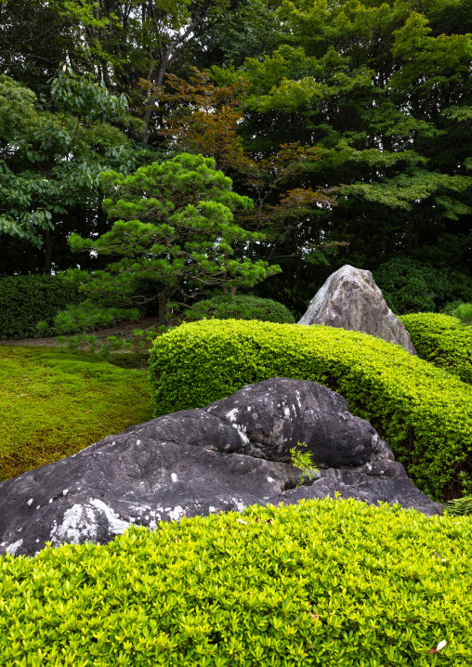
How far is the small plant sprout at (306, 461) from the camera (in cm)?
292.8
